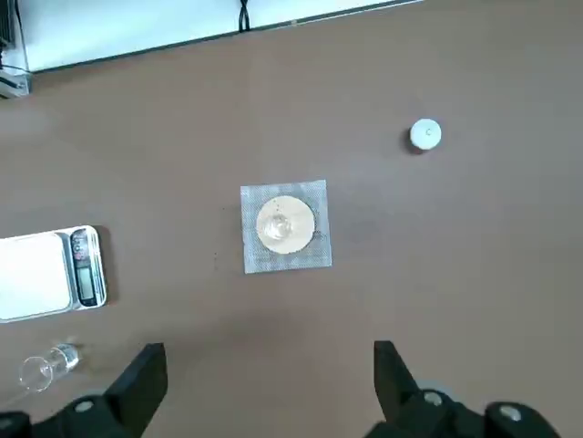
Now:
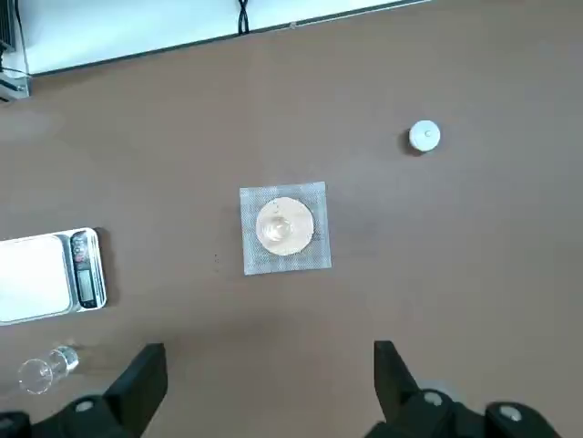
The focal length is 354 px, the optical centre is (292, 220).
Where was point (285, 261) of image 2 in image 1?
[286, 260]
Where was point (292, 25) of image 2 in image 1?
[293, 23]
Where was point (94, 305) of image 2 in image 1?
[94, 303]
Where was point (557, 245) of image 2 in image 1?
[559, 244]
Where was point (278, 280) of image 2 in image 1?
[278, 279]
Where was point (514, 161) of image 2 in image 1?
[515, 160]
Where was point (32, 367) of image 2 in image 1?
[32, 364]
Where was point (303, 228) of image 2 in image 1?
[304, 226]
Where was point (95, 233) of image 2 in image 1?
[95, 231]
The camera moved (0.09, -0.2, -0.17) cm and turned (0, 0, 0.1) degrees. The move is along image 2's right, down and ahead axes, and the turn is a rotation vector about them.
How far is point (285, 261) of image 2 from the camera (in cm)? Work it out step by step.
In image 1: (286, 260)
Lens distortion: small
Without the rotation = (286, 260) rotated by (0, 0, -0.1) degrees = (286, 260)
Parallax in x = 286 − 285 = 1 px, too small to triangulate
Depth by eye ≈ 51.3 cm
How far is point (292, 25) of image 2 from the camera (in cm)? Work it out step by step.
In image 1: (293, 23)
Lens distortion: small
Without the rotation = (293, 23) rotated by (0, 0, -0.1) degrees = (293, 23)
Parallax in y = 23 − 25 = -2 px, too small to triangulate
Depth by eye ≈ 64.8 cm
